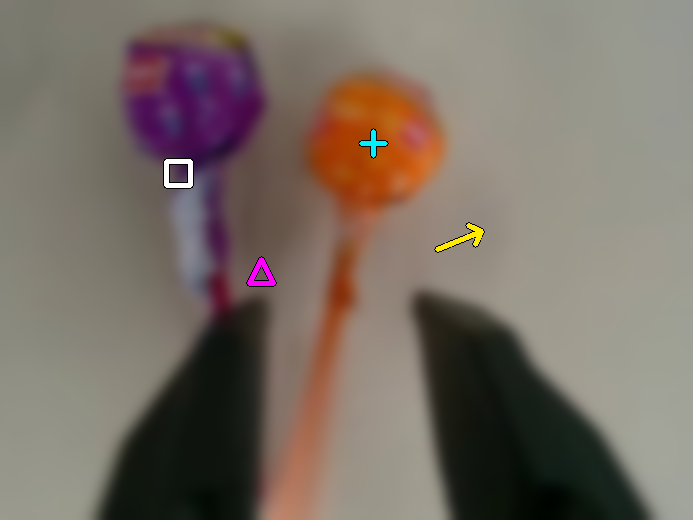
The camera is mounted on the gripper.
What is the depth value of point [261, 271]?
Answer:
12 cm
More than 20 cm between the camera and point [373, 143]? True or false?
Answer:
false
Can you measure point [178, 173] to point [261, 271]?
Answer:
3 cm
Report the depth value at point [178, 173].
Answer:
11 cm
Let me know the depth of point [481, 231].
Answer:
13 cm
